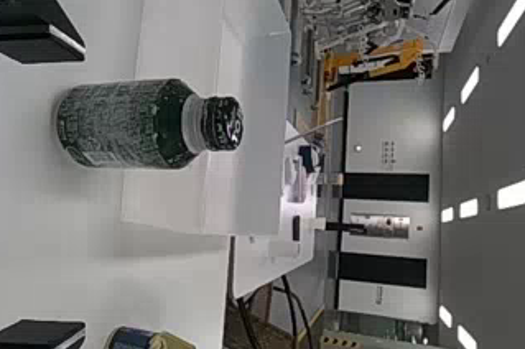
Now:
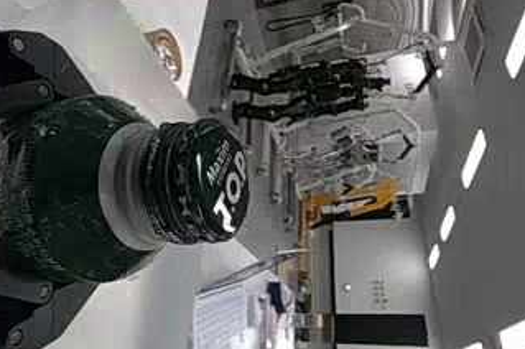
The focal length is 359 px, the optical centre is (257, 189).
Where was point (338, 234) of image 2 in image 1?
[353, 96]
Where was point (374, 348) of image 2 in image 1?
[377, 202]
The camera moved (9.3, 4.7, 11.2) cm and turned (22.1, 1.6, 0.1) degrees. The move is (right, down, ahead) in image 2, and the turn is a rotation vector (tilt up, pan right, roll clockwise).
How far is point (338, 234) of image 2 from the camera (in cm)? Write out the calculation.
Match in image 1: (353, 96)
Lens distortion: small
With the camera's turn undone = (353, 96) rotated by (-22.1, -1.6, -0.1) degrees = (340, 237)
Disparity in y = 237 - 234 = 3 px, too small to triangulate
Depth ~ 769.3 cm
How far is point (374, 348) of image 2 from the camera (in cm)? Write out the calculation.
Match in image 1: (377, 202)
Lens distortion: small
With the camera's turn undone = (377, 202) rotated by (-22.1, -1.6, -0.1) degrees = (377, 349)
Disparity in x = 377 - 374 = 3 px, too small to triangulate
Depth ~ 697.9 cm
